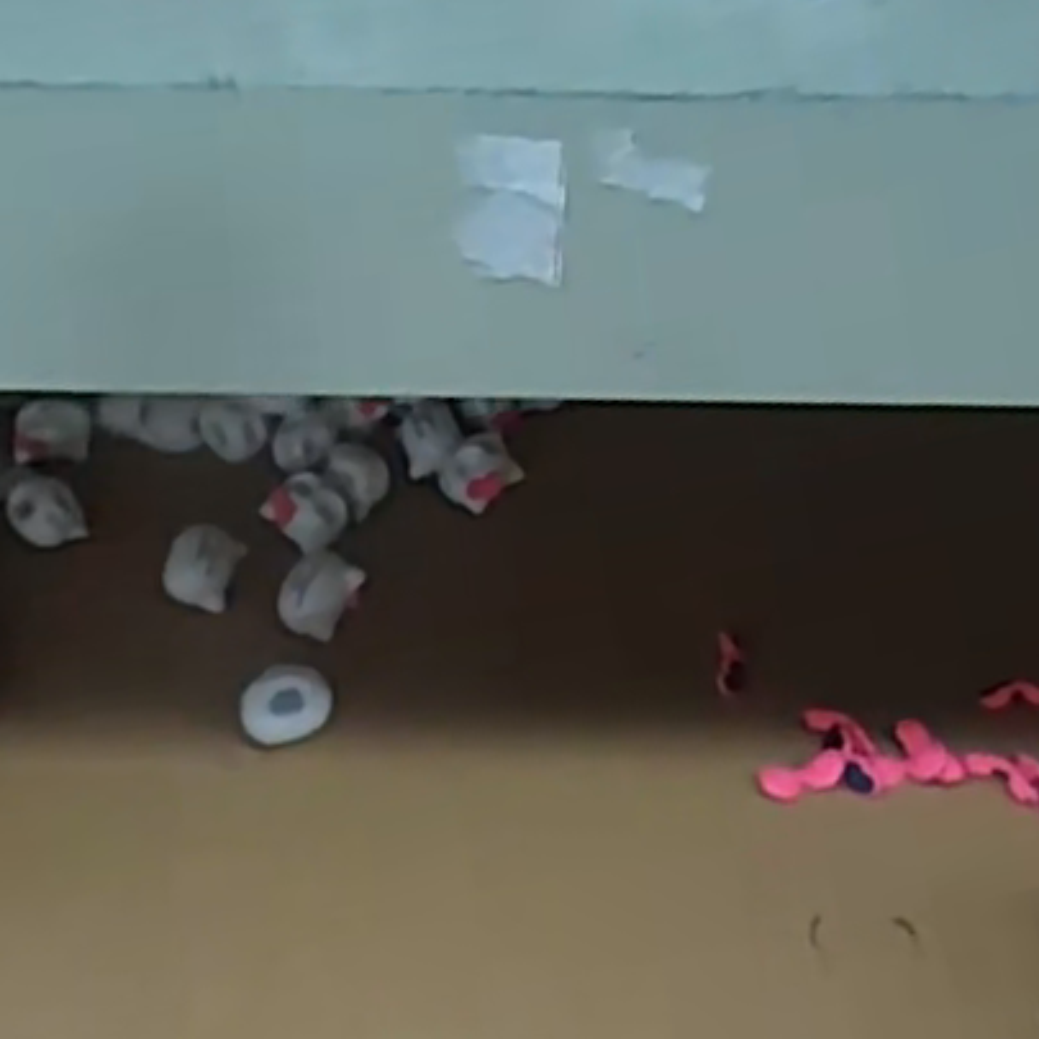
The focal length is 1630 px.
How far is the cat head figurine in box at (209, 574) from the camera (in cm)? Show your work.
Opposite edges: (216, 525), (187, 607)
True size ≈ 2.8 cm
Size in pixels = √((216 − 187)² + (607 − 525)²) = 87 px
Distance = focal length × true size / size in pixels = 1630 × 2.8 / 87 = 52.5 cm
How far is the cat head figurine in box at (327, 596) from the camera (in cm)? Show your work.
Opposite edges: (339, 555), (292, 632)
True size ≈ 2.9 cm
Size in pixels = √((339 − 292)² + (632 − 555)²) = 90 px
Distance = focal length × true size / size in pixels = 1630 × 2.9 / 90 = 52.5 cm
